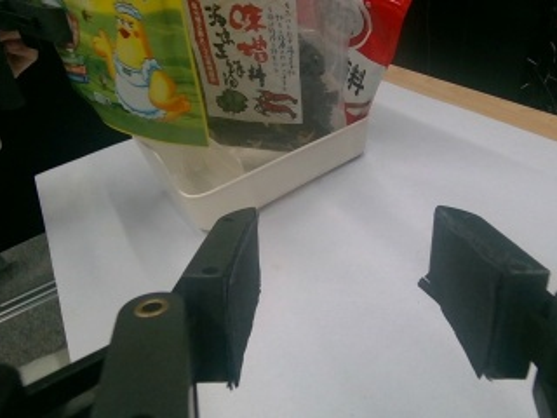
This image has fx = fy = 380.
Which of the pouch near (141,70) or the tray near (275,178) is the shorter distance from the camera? pouch
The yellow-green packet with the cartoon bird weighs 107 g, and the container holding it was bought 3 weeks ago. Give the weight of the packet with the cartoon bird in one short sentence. The packet with the cartoon bird weighs 107 g.
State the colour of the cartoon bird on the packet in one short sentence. The cartoon bird is yellow.
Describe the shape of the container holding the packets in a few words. Rectangular with an open top
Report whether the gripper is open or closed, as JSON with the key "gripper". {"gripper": "open"}
